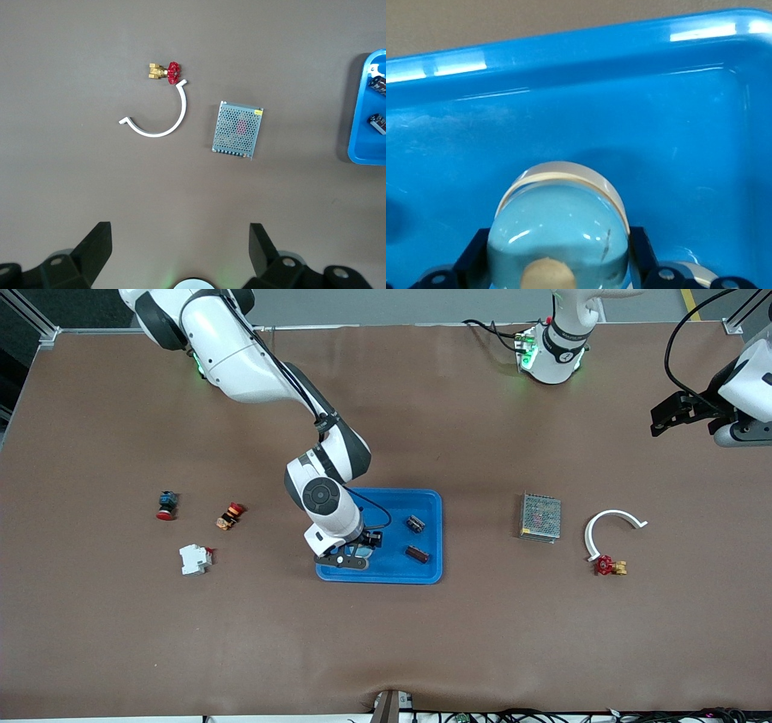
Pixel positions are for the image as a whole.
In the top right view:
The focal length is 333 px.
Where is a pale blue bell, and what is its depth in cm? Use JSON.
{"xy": [557, 236], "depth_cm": 12.1}
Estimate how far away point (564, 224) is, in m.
0.123
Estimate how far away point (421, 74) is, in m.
0.156
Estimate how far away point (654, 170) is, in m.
0.181
